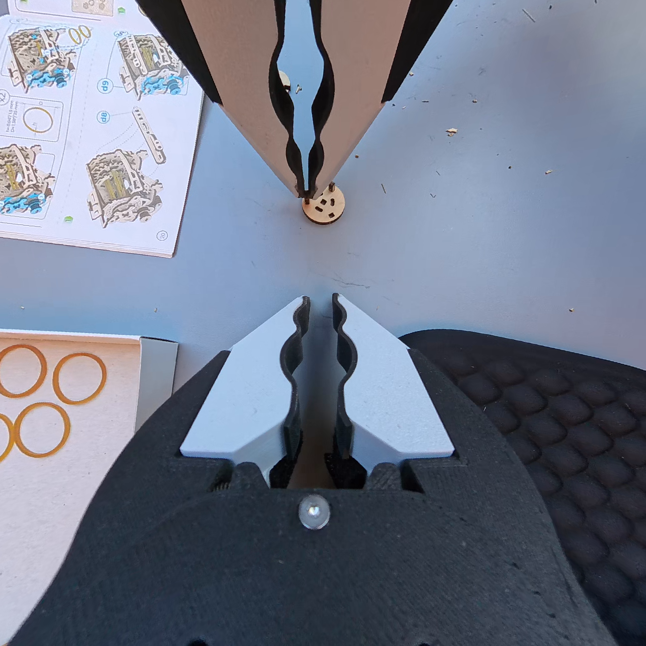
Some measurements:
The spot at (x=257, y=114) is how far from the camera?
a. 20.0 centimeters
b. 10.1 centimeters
b

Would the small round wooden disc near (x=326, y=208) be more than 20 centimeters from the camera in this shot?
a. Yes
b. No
b

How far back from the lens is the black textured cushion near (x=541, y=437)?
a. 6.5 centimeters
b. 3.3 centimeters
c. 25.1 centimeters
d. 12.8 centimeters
d

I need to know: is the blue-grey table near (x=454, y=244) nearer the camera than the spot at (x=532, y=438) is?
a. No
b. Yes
a

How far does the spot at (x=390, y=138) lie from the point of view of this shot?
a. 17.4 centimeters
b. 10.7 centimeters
a

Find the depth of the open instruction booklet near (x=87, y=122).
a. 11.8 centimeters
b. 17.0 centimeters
b

